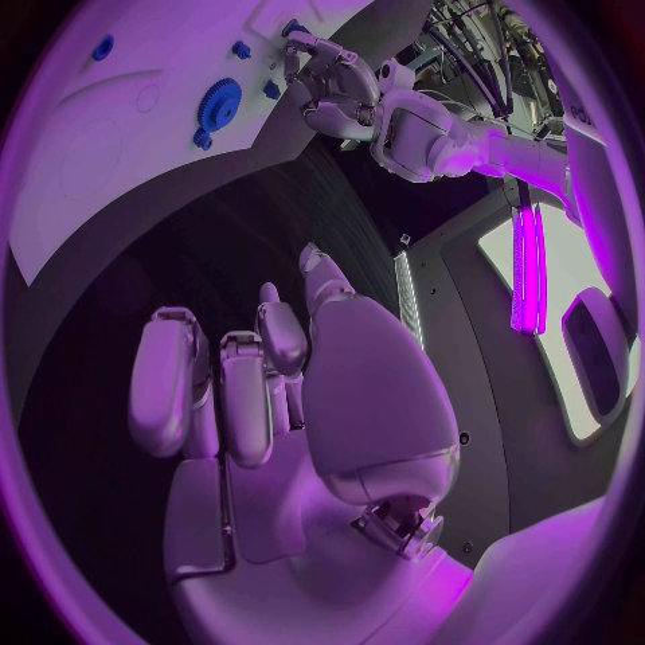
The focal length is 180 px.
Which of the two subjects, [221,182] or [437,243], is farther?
[437,243]

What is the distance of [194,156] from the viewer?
178mm

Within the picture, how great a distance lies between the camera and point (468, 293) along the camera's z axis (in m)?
1.65

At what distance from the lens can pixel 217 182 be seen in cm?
30.0

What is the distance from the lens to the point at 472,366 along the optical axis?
131.4 cm

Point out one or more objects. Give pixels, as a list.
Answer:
- gear (221, 102)

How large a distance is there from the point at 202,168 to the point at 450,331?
7.177 ft

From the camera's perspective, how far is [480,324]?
1403 millimetres

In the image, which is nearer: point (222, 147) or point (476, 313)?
point (222, 147)

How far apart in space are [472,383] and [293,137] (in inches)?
75.16

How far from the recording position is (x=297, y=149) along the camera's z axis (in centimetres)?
56.5

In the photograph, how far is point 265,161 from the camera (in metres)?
0.43

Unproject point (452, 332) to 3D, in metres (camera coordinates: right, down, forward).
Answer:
(1.447, 0.089, 1.632)

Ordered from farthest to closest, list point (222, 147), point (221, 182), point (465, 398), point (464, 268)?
1. point (464, 268)
2. point (465, 398)
3. point (221, 182)
4. point (222, 147)

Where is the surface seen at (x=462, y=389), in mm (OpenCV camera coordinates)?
(1329, 491, 1299)

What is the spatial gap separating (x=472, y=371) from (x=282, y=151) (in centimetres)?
192.9

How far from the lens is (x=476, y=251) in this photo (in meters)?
1.76

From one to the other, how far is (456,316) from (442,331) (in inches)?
8.27
